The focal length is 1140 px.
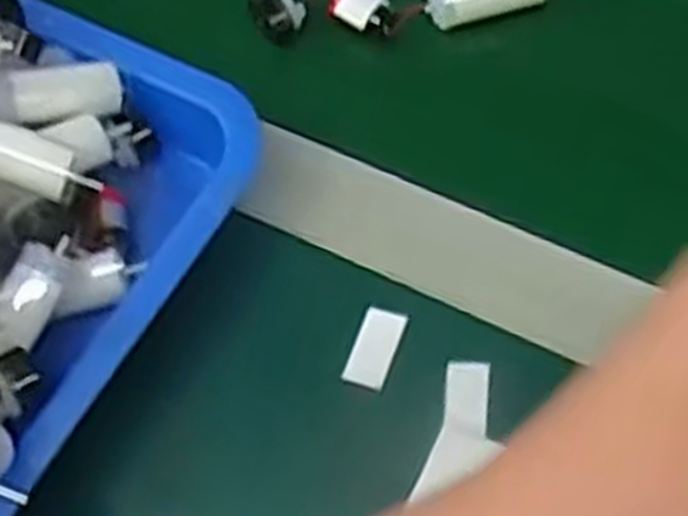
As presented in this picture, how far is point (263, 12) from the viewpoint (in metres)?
0.50

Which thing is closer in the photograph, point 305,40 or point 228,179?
point 228,179

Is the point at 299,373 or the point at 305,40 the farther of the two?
the point at 305,40

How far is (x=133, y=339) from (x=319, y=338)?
6.8cm

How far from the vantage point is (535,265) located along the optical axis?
17.27 inches

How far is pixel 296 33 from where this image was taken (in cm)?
50.8

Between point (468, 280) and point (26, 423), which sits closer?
point (26, 423)

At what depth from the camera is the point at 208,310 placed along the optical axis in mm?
425

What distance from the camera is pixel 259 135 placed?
1.464 ft

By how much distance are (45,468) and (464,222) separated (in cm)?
17.8

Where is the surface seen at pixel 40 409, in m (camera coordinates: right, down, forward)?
(-0.104, 0.052, 0.400)

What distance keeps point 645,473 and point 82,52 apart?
320mm

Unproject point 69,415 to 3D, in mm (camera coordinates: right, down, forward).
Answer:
(-94, 54, 398)

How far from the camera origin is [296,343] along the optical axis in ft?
1.41

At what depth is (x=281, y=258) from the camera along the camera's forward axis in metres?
0.44

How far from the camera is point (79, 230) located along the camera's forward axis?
447mm

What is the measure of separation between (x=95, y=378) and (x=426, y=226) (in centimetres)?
13.6

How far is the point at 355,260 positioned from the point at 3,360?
0.13 meters

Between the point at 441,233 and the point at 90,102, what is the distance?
0.473ft

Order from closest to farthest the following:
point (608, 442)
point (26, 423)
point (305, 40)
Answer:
point (608, 442) < point (26, 423) < point (305, 40)

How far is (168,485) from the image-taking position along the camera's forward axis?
411 mm

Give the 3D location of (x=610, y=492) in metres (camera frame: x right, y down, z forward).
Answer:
(0.061, 0.054, 0.258)

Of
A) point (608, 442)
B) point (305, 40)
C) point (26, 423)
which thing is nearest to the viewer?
point (608, 442)
